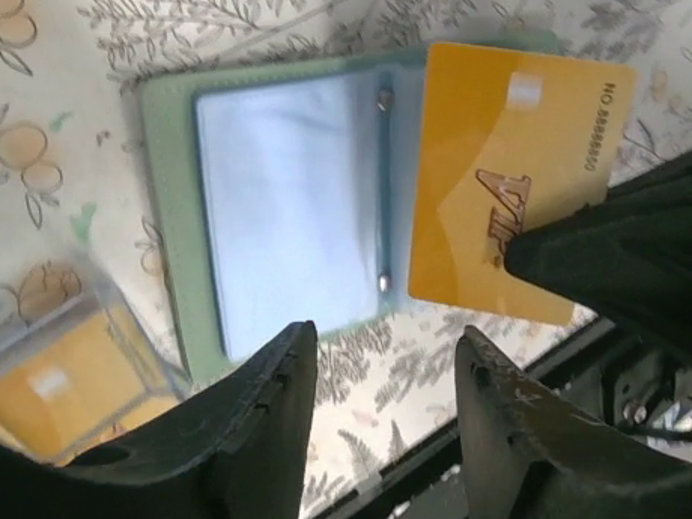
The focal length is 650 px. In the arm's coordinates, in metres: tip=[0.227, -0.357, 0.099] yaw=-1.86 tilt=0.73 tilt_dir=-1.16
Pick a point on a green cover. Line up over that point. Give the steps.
Green cover: pixel (169, 94)
Spot straight below the gripper: (239, 223)
Error right in the picture ≈ -0.017 m
Error up in the picture ≈ 0.044 m
Picture right, in the arm's axes = (cos(yaw), sin(yaw)) = (cos(-1.86), sin(-1.86)) = (-0.285, -0.958)
Picture up, in the arm's axes = (-sin(yaw), cos(yaw)) = (0.958, -0.285)
Move = error right × picture right + error up × picture up = -0.017 × (-0.285, -0.958) + 0.044 × (0.958, -0.285) = (0.047, 0.004) m
Goal = tip + move = (0.227, -0.357) + (0.047, 0.004) = (0.274, -0.353) m
Length of the move = √(0.047² + 0.004²) = 0.047 m
Lined up before moving (within 0.02 m)? 0.047 ≥ 0.02, so no
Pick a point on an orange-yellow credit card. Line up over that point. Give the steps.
Orange-yellow credit card: pixel (527, 112)
Spot straight below the gripper: (239, 223)
Error right in the picture ≈ 0.057 m
Error up in the picture ≈ 0.042 m
Picture right, in the arm's axes = (cos(yaw), sin(yaw)) = (cos(-1.86), sin(-1.86)) = (-0.285, -0.958)
Picture up, in the arm's axes = (-sin(yaw), cos(yaw)) = (0.958, -0.285)
Move = error right × picture right + error up × picture up = 0.057 × (-0.285, -0.958) + 0.042 × (0.958, -0.285) = (0.024, -0.067) m
Goal = tip + move = (0.227, -0.357) + (0.024, -0.067) = (0.251, -0.424) m
Length of the move = √(0.024² + (-0.067)²) = 0.071 m
Lined up before moving (within 0.02 m)? 0.071 ≥ 0.02, so no
